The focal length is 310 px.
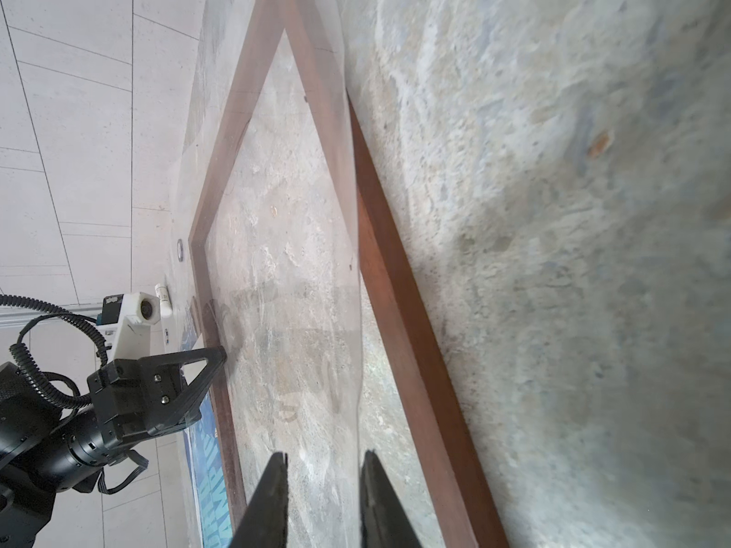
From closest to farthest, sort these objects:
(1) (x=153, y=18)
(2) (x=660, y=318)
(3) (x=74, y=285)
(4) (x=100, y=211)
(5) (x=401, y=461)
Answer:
(2) (x=660, y=318) < (5) (x=401, y=461) < (1) (x=153, y=18) < (4) (x=100, y=211) < (3) (x=74, y=285)

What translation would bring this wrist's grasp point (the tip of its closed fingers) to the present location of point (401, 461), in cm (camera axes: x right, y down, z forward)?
(2.9, 2.9, 5.7)

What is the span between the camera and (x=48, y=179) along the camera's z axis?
46.8cm

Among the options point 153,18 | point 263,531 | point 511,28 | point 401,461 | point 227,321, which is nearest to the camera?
point 263,531

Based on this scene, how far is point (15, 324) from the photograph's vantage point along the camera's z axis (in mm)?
667

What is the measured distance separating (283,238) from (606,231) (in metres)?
0.19

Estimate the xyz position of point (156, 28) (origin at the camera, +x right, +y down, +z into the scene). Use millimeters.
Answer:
(-268, -293, 382)

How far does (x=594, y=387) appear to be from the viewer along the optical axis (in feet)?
0.30

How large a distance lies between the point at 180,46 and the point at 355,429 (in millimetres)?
503

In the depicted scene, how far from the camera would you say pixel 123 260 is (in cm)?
68.2

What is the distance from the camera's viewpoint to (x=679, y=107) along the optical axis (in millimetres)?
83

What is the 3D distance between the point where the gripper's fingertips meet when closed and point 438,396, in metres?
0.05

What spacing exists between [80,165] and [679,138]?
690mm

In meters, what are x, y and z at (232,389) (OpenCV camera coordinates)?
(-0.160, 0.129, 0.342)

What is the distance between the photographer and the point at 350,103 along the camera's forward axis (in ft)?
0.55

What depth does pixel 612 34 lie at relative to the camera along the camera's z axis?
9.2 centimetres

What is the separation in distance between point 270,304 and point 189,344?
360mm

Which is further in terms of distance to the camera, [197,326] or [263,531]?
[197,326]

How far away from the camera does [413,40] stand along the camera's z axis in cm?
13.8

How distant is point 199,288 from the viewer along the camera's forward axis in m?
0.39

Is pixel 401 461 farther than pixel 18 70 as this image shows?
No

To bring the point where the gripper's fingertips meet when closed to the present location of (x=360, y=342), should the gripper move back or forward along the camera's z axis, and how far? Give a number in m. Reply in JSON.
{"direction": "forward", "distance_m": 0.078}

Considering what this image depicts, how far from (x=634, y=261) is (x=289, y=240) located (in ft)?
0.61

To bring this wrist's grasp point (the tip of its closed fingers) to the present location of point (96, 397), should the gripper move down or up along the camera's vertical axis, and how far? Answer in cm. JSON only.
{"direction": "down", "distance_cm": 4.5}

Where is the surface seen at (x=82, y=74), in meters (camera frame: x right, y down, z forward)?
(-0.378, -0.251, 0.385)

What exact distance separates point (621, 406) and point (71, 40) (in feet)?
1.94

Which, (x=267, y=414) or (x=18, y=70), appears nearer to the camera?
(x=267, y=414)
